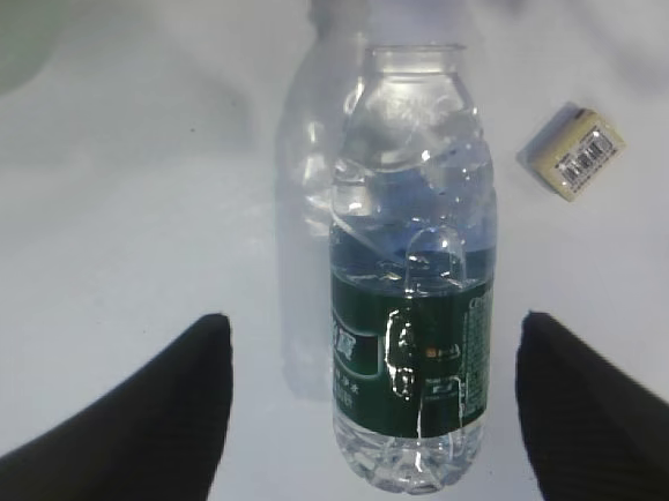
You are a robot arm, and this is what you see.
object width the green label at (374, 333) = 5.5 cm
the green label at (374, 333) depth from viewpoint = 19.0 cm
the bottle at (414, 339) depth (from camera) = 18.8 cm
